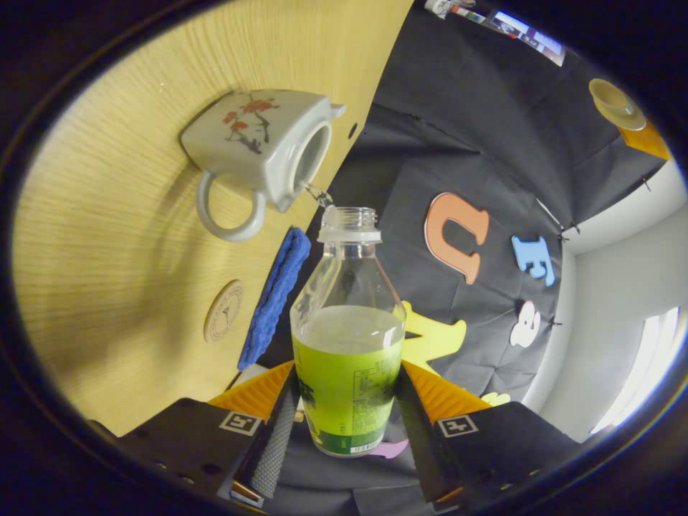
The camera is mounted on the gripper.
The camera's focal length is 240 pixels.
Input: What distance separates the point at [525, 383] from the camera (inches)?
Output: 30.5 in
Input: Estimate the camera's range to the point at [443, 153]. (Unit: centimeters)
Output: 83.8 cm
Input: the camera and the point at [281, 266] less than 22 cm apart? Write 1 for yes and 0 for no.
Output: 0
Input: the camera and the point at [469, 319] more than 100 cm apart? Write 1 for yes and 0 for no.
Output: 0
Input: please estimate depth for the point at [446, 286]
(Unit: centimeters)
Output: 74.3 cm
